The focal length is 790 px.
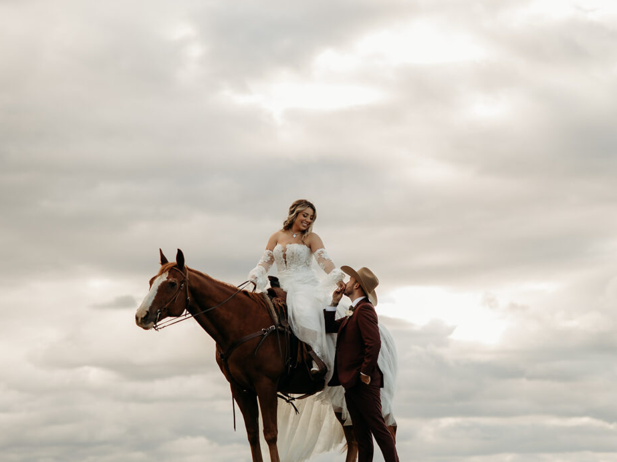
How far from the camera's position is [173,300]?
1205cm

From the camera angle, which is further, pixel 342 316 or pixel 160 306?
pixel 342 316

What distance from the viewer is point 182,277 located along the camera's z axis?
40.0ft

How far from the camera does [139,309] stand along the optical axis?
11795 millimetres

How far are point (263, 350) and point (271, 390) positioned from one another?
26.4 inches

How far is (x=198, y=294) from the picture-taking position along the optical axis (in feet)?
41.1

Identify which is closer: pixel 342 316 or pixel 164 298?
pixel 164 298

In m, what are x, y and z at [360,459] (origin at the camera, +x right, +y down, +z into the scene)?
(0.80, 3.52, 12.12)

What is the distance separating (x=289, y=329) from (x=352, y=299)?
1.90 meters

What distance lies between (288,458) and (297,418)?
0.78 meters

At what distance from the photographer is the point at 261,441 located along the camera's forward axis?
14.3m

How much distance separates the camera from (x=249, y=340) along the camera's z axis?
12.9 m

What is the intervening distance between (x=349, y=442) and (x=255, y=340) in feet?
10.5

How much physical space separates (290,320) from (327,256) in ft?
4.90

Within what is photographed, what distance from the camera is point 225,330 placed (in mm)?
12820

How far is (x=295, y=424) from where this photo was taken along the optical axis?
50.1 feet

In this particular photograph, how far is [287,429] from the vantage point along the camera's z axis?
49.9 ft

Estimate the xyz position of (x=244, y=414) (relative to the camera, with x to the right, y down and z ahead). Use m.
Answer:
(-1.07, 3.09, 13.29)

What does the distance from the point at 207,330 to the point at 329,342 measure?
223 centimetres

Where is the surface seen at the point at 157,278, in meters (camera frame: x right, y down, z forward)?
(-2.29, 0.72, 12.00)
